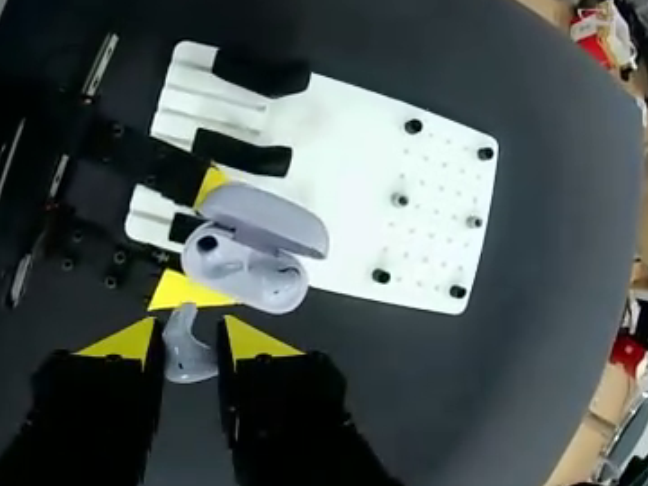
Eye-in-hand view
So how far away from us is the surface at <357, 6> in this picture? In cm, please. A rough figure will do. It's about 28 centimeters away.
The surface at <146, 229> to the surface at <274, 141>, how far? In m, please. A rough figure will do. I'd say 0.11 meters.
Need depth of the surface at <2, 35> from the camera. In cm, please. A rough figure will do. 20 centimeters, roughly.
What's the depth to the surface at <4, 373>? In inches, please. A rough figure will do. 9 inches.
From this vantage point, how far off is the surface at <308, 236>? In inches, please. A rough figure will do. The surface at <308, 236> sits about 5 inches away.
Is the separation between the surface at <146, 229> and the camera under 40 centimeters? Yes.
